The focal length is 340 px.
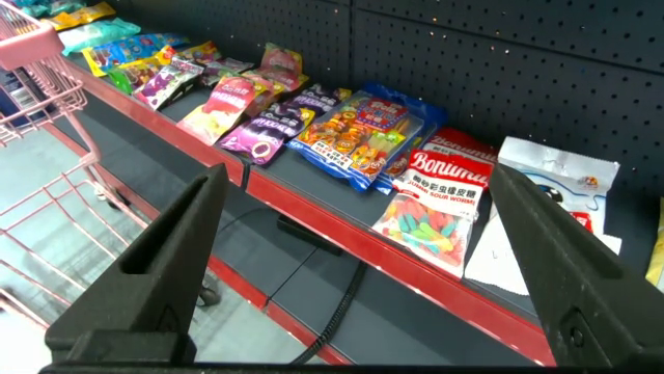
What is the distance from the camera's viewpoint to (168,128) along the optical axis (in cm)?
68.5

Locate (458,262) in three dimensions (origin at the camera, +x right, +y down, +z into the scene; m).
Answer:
(0.153, 0.092, 0.423)

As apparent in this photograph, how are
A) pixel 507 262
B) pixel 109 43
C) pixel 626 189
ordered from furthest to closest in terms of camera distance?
pixel 109 43 → pixel 626 189 → pixel 507 262

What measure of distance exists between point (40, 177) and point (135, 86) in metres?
0.93

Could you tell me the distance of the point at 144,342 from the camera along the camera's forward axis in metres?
0.06

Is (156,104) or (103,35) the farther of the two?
(103,35)

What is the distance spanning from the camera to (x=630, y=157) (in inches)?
19.81

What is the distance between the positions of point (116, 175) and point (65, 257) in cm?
29.8

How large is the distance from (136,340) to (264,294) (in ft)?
2.81

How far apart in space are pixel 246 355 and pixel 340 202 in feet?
1.98

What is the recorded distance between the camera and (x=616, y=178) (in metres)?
0.53

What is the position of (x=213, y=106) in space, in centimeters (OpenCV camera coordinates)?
(-23.3, -15.6, 66.9)

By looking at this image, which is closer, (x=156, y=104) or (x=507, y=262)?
(x=507, y=262)

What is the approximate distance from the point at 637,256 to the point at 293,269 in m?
0.69

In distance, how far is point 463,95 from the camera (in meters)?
0.59

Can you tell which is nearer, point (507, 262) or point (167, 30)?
point (507, 262)

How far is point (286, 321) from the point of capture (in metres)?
0.84

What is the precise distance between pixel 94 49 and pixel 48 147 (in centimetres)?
93.5

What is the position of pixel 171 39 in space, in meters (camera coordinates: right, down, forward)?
(-0.445, -0.404, 0.948)

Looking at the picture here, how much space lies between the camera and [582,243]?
0.287ft

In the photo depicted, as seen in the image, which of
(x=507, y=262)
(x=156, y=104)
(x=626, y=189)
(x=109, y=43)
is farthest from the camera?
(x=109, y=43)

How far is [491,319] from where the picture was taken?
1.345 ft

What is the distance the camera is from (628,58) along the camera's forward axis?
1.443 ft
